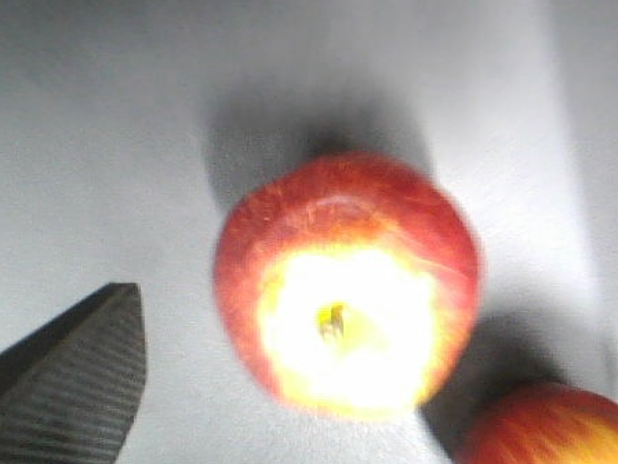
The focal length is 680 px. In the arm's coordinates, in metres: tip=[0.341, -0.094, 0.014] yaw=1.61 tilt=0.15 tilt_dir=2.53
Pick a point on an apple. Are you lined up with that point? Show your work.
Apple: at (348, 260)
Going straight down, the gripper lands at: (379, 254)
Gap right in the picture ≈ -0.007 m
Gap up in the picture ≈ -0.002 m
Picture right, in the arm's axes = (cos(yaw), sin(yaw)) = (cos(1.61), sin(1.61)) = (-0.039, 0.999)
Picture up, in the arm's axes = (-sin(yaw), cos(yaw)) = (-0.999, -0.039)
Move = gap right × picture right + gap up × picture up = -0.007 × (-0.039, 0.999) + (-0.002) × (-0.999, -0.039) = (0.002, -0.007) m
New position = tip + move = (0.341, -0.094) + (0.002, -0.007) = (0.343, -0.101) m
Length of the move = √(0.002² + (-0.007)²) = 0.007 m
Lined up (within 0.02 m)? 0.007 < 0.02, so yes
